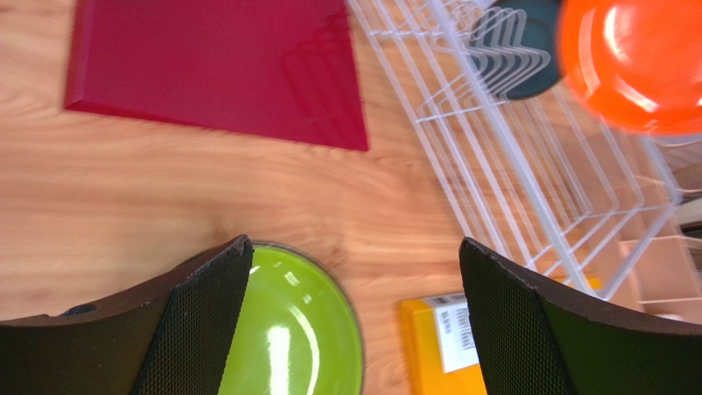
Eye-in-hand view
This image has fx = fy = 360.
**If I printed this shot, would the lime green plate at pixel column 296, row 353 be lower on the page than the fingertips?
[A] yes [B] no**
[A] yes

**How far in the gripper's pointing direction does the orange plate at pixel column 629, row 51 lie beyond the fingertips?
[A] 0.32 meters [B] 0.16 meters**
[B] 0.16 meters

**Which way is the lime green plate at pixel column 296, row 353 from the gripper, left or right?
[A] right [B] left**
[B] left

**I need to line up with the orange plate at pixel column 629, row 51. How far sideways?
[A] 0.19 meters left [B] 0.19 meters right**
[B] 0.19 meters right

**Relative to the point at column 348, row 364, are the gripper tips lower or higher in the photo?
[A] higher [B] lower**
[A] higher

